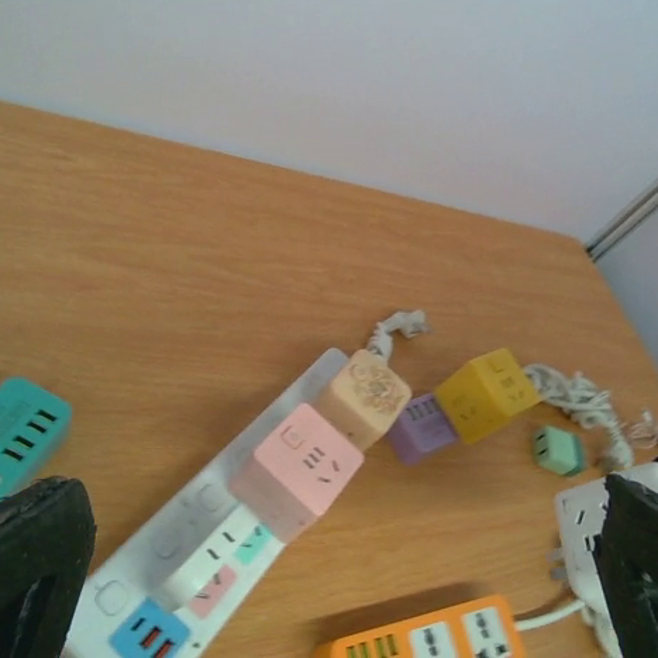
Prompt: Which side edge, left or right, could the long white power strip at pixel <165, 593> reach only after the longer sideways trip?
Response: Right

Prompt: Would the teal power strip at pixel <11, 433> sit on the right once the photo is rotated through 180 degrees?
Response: Yes

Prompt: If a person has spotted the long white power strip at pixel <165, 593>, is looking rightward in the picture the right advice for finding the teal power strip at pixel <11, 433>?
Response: No

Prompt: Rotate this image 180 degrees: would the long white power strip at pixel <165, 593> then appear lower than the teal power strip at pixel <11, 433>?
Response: No

